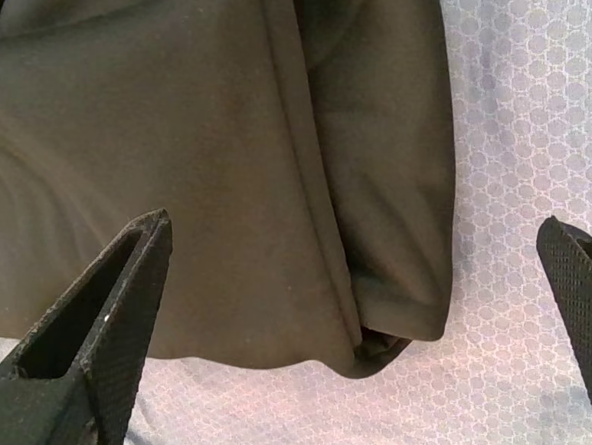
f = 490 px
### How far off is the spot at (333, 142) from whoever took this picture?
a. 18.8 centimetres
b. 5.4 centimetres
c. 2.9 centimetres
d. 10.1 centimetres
a.

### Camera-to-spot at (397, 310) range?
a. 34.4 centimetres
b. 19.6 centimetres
b.

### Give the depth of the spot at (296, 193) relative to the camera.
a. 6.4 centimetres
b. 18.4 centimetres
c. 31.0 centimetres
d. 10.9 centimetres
b.

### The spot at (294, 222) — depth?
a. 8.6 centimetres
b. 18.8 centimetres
b.

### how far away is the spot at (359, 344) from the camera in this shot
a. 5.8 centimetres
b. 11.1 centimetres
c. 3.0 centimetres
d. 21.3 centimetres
d.

